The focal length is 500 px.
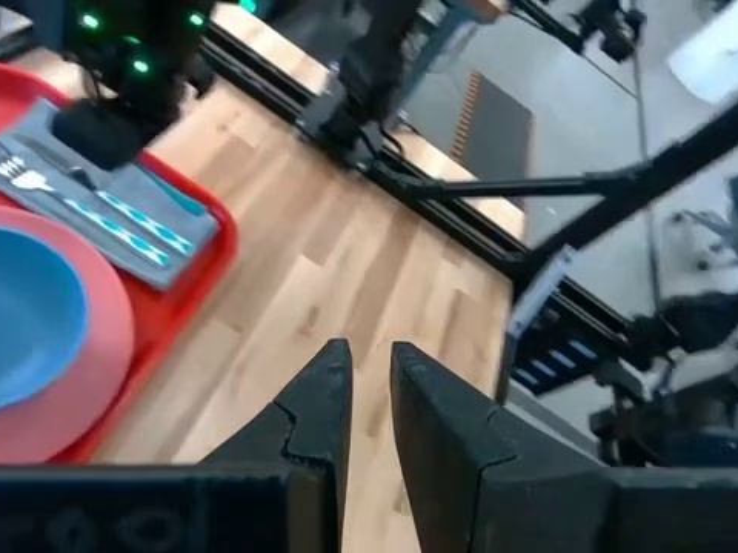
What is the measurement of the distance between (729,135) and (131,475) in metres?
0.709

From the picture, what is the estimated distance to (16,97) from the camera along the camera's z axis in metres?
0.526

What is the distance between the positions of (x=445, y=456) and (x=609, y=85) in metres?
5.121

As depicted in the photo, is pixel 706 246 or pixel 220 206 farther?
pixel 706 246

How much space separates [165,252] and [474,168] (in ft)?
7.733

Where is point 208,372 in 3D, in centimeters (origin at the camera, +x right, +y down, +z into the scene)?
(-16.3, 9.7, 49.2)

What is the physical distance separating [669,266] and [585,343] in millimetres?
2874

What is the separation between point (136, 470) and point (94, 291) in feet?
1.594

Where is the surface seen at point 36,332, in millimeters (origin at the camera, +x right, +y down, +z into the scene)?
(-283, 48, 399)

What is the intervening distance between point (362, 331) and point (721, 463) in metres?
0.438

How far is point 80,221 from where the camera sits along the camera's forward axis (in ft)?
1.583

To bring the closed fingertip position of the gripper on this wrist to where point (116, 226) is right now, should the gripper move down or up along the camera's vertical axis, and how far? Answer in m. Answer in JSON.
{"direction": "up", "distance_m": 0.072}

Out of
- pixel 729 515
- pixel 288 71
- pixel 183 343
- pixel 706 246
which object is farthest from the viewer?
pixel 706 246

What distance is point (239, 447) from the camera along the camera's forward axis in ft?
0.202

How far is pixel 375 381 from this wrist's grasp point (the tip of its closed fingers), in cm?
49.6

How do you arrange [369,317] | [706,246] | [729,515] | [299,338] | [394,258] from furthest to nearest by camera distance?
[706,246]
[394,258]
[369,317]
[299,338]
[729,515]

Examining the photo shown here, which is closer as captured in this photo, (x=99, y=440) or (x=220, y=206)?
(x=99, y=440)

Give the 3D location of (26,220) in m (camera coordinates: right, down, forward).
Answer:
(-0.325, -0.053, 0.446)

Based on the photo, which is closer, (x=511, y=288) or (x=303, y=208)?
(x=303, y=208)

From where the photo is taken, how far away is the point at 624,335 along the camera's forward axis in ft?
2.900

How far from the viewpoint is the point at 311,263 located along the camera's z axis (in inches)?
24.99

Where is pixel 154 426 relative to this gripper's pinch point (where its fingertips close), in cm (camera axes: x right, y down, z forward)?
(-19.8, 11.8, 33.1)

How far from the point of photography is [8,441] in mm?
361

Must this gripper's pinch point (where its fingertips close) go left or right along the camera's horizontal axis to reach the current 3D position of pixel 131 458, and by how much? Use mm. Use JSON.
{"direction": "left", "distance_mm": 209}

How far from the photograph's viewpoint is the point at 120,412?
1.362ft

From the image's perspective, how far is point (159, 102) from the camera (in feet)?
1.405

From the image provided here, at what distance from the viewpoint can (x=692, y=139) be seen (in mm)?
601
